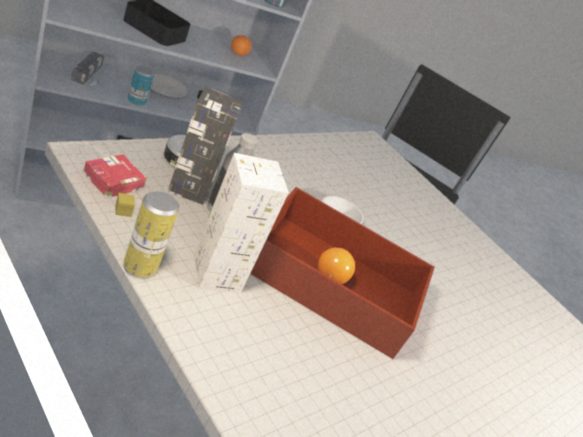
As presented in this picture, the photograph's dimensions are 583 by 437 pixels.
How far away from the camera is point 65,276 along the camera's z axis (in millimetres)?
2050

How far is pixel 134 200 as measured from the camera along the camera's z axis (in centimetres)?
102.4

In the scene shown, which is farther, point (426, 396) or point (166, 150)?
point (166, 150)

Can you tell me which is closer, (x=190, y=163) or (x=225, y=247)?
(x=225, y=247)

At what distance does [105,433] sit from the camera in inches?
66.10

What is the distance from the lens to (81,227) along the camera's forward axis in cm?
225.5

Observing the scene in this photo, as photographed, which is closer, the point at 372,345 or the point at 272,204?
the point at 272,204

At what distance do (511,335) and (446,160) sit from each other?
148.0 centimetres

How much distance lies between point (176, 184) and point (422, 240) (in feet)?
1.826

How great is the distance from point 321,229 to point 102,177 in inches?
16.23

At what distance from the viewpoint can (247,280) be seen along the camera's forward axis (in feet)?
3.343

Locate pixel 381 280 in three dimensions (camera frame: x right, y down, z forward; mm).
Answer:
(171, 118, 1157)

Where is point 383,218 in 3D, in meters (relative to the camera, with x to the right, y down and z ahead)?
(0.204, 0.001, 1.342)

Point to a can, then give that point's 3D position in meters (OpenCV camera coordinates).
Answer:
(151, 233), at (-0.201, 0.022, 0.876)

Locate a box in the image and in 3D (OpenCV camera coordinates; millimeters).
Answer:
[204, 145], at (-151, -127, 1059)

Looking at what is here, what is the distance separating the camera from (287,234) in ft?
3.793

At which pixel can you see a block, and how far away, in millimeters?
(125,205), 1011 millimeters

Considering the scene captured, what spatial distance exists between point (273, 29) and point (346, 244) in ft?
4.381

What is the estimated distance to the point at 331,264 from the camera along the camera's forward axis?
1053 mm

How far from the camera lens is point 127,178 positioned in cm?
106.3
